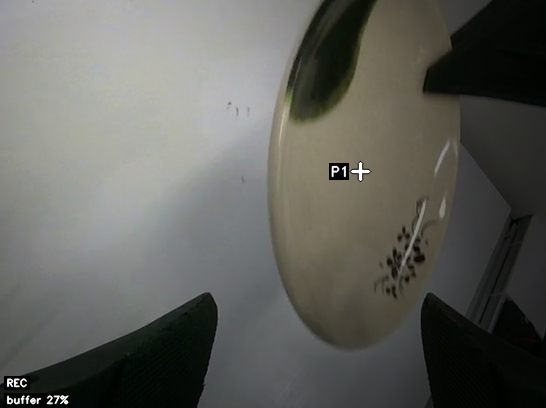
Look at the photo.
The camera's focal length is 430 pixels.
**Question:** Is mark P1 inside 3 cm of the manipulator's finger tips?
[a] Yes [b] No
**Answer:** b

